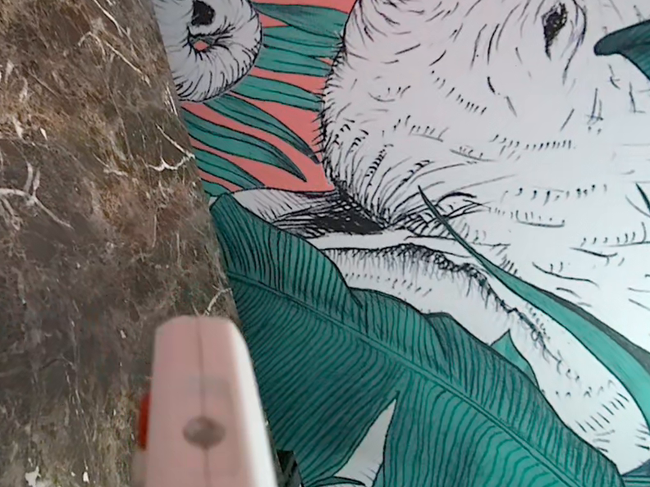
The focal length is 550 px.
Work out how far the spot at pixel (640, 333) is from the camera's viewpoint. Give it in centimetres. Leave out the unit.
75.6

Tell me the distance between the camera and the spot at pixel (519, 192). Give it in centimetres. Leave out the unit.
76.6

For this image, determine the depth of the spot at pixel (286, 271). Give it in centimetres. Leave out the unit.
80.0

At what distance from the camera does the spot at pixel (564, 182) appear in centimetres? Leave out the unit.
76.0

